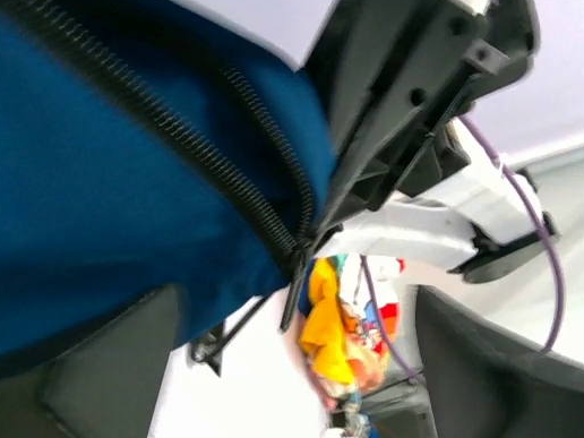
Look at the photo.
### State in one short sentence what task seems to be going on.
Robot arms seem to be handling a zippered fabric item.

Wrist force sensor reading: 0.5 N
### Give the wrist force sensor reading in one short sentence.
The wrist force sensor reads 0.5 N.

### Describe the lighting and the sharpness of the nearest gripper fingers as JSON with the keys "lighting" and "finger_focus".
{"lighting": "bright", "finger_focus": "blurry"}

### whats closer to the camera the surface at (302, 397) or the spot at (70, 195)
spot at (70, 195)

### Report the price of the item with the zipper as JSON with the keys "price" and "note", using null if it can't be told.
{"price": null, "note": "The price can't be told from the photo."}

